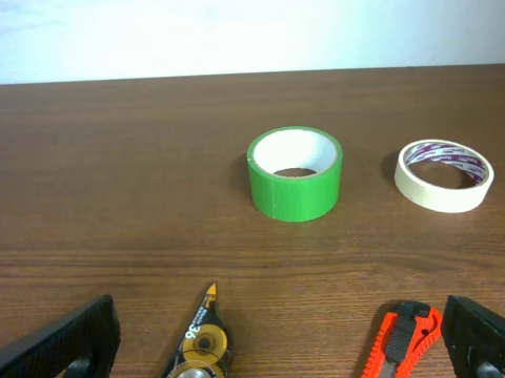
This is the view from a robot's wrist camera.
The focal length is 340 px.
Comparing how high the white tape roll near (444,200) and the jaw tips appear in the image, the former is higher.
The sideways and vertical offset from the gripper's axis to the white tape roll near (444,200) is 15 centimetres to the right and 7 centimetres down.
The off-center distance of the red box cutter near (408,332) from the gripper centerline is 8 centimetres to the right.
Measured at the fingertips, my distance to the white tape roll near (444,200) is 27 centimetres.
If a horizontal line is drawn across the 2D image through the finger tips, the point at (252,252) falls above it.
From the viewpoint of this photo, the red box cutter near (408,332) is 23 centimetres away.
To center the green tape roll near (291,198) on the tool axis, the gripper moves 1 centimetre to the right and 6 centimetres down.
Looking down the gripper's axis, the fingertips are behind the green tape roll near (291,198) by 20 centimetres.
